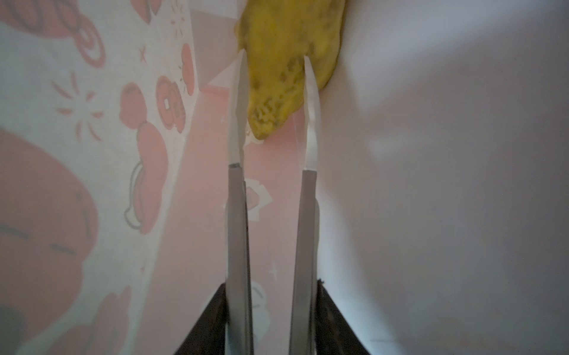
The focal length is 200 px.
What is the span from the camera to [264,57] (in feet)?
0.43

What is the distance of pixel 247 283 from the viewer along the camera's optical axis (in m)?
0.08

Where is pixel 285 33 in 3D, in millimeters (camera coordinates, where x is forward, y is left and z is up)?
(123, -9, 85)

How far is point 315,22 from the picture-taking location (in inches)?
4.82

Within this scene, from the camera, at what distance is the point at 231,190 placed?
0.09m

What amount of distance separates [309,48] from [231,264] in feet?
0.43

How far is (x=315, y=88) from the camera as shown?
12.8cm

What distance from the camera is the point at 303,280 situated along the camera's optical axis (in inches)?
3.28

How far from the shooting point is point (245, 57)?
0.13m

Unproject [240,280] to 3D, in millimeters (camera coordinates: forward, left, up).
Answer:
(79, 12, -38)

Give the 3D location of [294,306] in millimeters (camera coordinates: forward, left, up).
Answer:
(80, -9, -48)

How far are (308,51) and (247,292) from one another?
0.453 ft

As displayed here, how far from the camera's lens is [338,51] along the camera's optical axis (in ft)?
0.50

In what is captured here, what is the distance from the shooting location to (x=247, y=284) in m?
0.08
